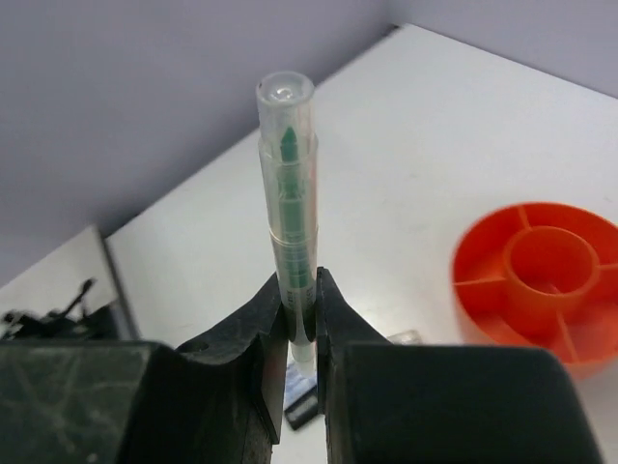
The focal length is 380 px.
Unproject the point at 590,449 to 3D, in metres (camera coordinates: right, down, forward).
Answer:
(0.021, 0.017, 0.029)

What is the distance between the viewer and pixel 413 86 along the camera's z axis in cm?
63.2

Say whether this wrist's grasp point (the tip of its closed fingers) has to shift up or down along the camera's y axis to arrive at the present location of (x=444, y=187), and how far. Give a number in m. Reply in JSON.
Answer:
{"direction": "up", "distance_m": 0.075}

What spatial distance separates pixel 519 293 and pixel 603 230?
9.7 centimetres

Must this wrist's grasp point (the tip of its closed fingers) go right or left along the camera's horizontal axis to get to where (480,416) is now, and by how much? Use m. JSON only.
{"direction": "right", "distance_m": 0.019}

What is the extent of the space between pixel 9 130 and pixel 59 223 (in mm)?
176

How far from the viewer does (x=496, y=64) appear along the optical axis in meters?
0.60

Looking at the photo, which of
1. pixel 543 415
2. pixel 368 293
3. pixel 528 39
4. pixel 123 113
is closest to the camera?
pixel 543 415

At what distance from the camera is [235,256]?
1.793ft

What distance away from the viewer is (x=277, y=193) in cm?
9.3

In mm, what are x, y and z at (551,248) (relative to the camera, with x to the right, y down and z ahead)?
(195, 16, 313)

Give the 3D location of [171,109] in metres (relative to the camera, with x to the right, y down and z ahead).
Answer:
(-0.250, -0.204, 0.645)

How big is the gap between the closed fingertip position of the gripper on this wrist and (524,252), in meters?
0.25

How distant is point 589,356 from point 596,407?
6.0 cm

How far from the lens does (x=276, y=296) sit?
0.11 m

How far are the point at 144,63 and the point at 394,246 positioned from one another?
0.47 metres

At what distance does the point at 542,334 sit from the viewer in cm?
32.2

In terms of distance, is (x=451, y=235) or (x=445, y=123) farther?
(x=445, y=123)

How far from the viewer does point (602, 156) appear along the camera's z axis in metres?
0.46

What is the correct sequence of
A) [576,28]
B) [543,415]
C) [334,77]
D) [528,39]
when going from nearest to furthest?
[543,415]
[576,28]
[528,39]
[334,77]

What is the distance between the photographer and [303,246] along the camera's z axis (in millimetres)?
103

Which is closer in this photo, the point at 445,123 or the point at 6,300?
the point at 445,123

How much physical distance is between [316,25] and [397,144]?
31.1 centimetres

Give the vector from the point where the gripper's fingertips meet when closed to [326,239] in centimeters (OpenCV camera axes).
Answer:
(1.9, -0.5, 36.5)

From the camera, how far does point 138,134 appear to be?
2.093 ft

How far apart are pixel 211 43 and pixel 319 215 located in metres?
0.34

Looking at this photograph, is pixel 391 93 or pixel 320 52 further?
pixel 320 52
